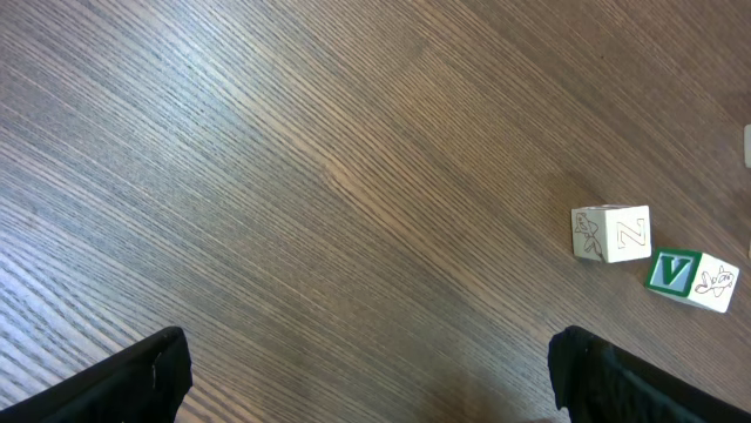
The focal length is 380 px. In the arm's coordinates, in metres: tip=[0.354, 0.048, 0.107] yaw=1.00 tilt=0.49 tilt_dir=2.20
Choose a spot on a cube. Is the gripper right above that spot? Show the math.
Cube: at (692, 276)
Going straight down, the gripper lands at: (334, 271)
Gap right in the picture ≈ 0.210 m
Gap up in the picture ≈ -0.003 m
Picture right, in the arm's axes = (cos(yaw), sin(yaw)) = (cos(1.00), sin(1.00)) = (0.540, 0.841)
Picture up, in the arm's axes = (-sin(yaw), cos(yaw)) = (-0.841, 0.540)
Move = gap right * picture right + gap up * picture up = 0.210 * (0.540, 0.841) + (-0.003) * (-0.841, 0.540) = (0.116, 0.175) m
New position = tip + move = (0.354, 0.048) + (0.116, 0.175) = (0.470, 0.223) m
Distance to move = sqrt(0.116^2 + 0.175^2) = 0.210 m
Lined up (within 0.02 m)? 0.210 >= 0.02, so no
